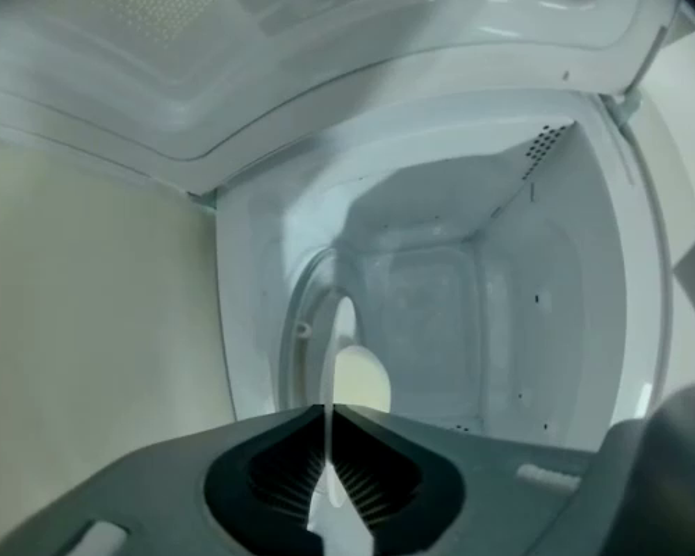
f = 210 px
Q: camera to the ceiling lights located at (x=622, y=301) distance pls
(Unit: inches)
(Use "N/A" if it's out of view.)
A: N/A
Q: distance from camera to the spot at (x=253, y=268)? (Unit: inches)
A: 4.3 inches
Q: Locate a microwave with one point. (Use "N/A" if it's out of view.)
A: (x=488, y=287)
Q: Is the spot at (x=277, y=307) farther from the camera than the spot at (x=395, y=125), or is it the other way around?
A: the spot at (x=277, y=307)
